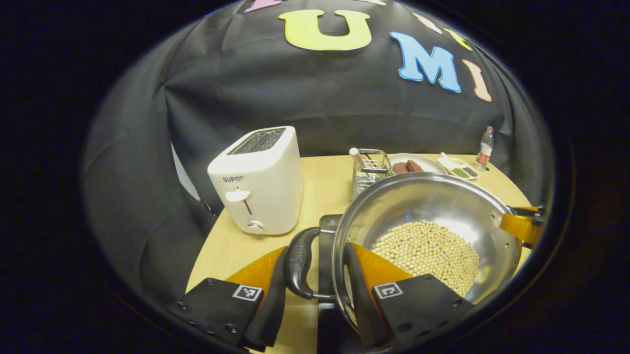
Give the 3D distance separating the white toaster @ (256, 182) and point (388, 105). (Unit: millimeters) Roughly is fine.

Roughly 531 millimeters in a straight line.

the depth at the steel pot @ (433, 211) (millimeters)? Roughly is fine.

Somewhere near 212 millimeters.

If I drew a straight line from point (355, 113) to the steel pot @ (433, 211), how long would it be (millimeters)? Roughly is fine.

~434 millimeters

Estimate the distance between the camera and point (345, 149). (Unit: millimeters) Roughly is fine.

582 millimeters from the camera.

How far apart are point (286, 259) and point (295, 229) in real space, point to point (millimeters)? Roughly is fine.

About 200 millimeters.

How far does the camera sit from point (355, 113) (millimeters)? Roughly is fine.

Depth: 492 millimeters.

